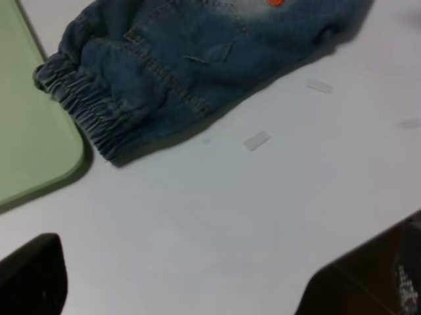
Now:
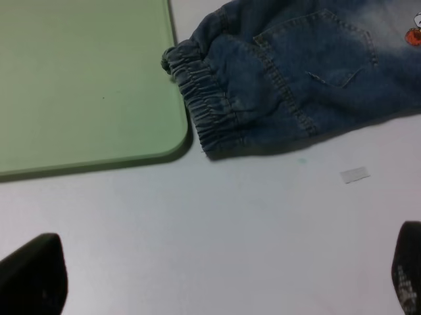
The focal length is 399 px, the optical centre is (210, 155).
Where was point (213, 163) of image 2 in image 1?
[120, 169]
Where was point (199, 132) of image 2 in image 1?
[95, 143]
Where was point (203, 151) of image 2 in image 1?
[107, 160]
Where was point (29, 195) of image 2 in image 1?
out of view
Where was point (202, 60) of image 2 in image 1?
[76, 70]
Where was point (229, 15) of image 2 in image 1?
[91, 19]
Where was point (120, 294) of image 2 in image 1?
out of view
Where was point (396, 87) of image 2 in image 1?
[270, 49]
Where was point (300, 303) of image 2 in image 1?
[240, 275]
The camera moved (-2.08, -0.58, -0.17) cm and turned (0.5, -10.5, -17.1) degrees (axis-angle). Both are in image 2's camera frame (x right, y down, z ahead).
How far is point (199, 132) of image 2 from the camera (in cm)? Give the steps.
Same point in image 1: (95, 143)
Lens distortion: small
Corrected for the turn = (95, 143) rotated by (-0.5, 10.5, 17.1) degrees = (178, 125)
Disparity in x = 178 - 199 = -21 px
Pixels from centre = 178 - 210 = -32 px
Depth = (focal length * move right - pixels from centre * move ahead) / disparity = (399 * (-2.08) - (-32) * (-0.17)) / (-21) = (-829.92 - 5.44) / (-21) = -835.36 / (-21) = 39.8 cm
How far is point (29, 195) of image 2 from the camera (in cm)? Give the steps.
Same point in image 1: out of view, so can't triangulate
Depth ≈ 37.7 cm
